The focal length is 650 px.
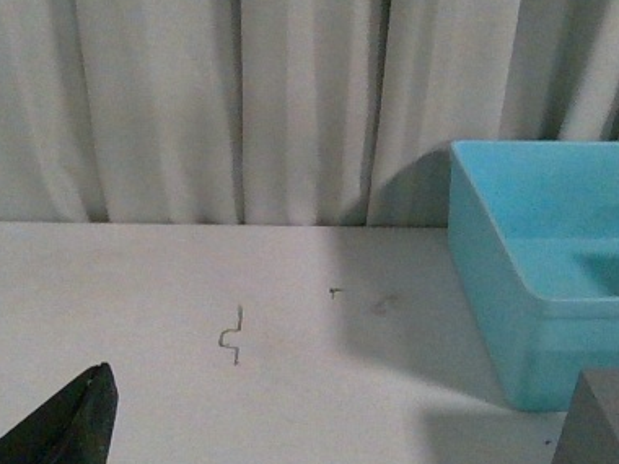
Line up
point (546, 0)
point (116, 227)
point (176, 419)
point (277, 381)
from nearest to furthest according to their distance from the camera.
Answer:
point (176, 419)
point (277, 381)
point (546, 0)
point (116, 227)

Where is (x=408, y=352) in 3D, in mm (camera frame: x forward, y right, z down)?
(494, 75, 92)

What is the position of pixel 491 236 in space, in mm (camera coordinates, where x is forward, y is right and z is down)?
(463, 129, 4)

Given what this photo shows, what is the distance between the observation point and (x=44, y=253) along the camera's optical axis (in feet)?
1.972

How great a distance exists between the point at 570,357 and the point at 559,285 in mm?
172

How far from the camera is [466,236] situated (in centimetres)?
53.6

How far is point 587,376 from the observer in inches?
14.11

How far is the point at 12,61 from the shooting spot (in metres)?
0.537

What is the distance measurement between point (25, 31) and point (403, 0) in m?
0.307

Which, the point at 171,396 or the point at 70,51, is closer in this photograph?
the point at 171,396

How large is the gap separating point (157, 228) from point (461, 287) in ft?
0.975

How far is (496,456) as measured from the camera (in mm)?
411

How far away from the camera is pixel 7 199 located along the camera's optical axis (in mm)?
620

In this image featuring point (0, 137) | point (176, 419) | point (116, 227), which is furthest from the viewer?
point (116, 227)

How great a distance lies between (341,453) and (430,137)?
0.980 ft

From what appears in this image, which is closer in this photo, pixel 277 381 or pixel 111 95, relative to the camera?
pixel 277 381

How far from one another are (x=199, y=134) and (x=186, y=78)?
0.054m

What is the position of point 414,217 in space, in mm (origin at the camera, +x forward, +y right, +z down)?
(644, 104, -14)

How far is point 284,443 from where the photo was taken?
41.8 centimetres

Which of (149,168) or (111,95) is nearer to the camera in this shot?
(111,95)

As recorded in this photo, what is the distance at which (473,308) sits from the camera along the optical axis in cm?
52.5

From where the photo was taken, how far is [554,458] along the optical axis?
402 mm

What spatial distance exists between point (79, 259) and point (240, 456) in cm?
27.4
